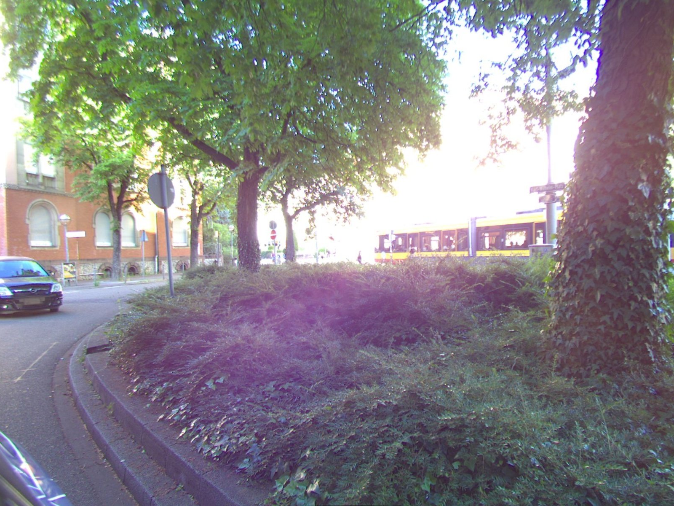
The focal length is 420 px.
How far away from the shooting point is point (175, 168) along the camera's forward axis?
16776 mm

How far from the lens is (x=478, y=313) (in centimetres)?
513

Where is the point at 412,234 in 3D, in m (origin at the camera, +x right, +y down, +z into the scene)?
(6.18, -1.47, 33.88)

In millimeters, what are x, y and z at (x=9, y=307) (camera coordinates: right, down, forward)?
(-8394, 1357, 11213)

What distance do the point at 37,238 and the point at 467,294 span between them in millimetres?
27084

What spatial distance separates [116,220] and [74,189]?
3.88 meters

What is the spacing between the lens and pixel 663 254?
2.91 meters

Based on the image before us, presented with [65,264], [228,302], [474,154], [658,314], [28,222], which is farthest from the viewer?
[65,264]

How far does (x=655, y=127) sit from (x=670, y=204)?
551mm

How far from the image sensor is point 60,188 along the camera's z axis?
1030 inches

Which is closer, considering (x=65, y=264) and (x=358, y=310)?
(x=358, y=310)

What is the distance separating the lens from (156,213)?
33.2 metres

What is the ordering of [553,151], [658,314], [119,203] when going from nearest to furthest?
[658,314], [553,151], [119,203]

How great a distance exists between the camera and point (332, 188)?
21292 mm

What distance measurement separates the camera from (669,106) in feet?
9.64

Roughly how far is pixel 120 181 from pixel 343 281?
76.8 feet

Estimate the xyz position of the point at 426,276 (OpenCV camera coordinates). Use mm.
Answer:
(1196, 308, 5503)

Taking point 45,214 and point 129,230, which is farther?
point 129,230

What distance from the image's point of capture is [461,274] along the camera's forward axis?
633 cm

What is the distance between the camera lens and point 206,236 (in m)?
43.4

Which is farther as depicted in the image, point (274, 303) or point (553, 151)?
point (553, 151)

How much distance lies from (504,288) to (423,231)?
88.2ft

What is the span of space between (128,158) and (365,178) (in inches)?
517
